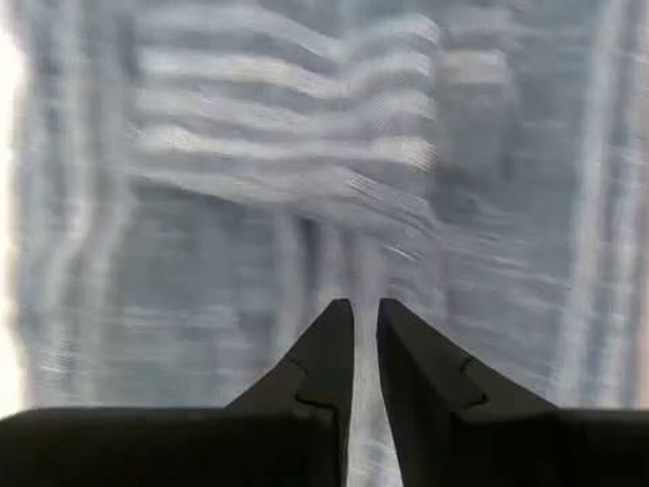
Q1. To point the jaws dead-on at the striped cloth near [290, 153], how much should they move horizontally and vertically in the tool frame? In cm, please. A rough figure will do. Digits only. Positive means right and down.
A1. [-2, -3]

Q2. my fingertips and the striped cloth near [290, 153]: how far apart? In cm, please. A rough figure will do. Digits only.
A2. 9

